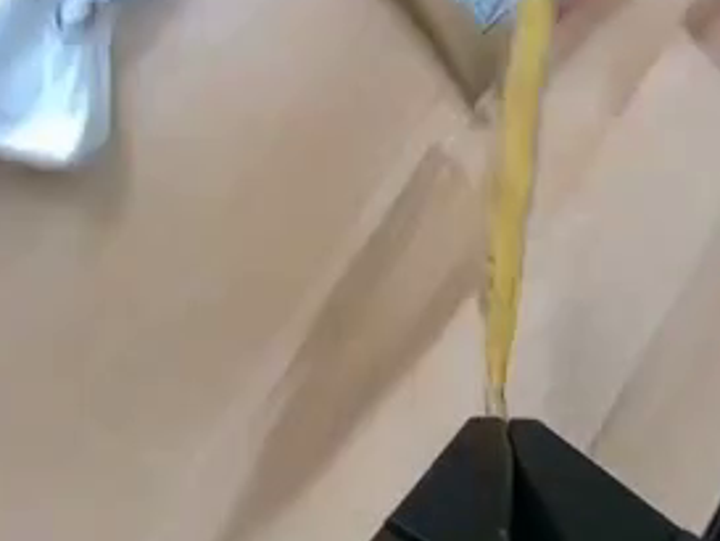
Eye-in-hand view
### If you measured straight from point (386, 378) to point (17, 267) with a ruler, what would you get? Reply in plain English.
Estimated: 8.0 centimeters.

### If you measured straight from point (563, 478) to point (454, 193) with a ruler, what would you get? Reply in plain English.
Estimated: 12.1 centimeters.

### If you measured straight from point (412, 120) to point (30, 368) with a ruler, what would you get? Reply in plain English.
Estimated: 9.5 centimeters.

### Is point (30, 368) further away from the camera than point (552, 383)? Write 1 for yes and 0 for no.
0

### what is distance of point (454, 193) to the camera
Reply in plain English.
It's roughly 19.9 centimeters from the lens.

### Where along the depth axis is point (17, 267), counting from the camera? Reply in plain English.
Looks like 16.6 centimeters.

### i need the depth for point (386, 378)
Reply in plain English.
Somewhere near 19.5 centimeters.

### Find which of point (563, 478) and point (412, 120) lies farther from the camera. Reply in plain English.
Point (412, 120) is the more distant one.

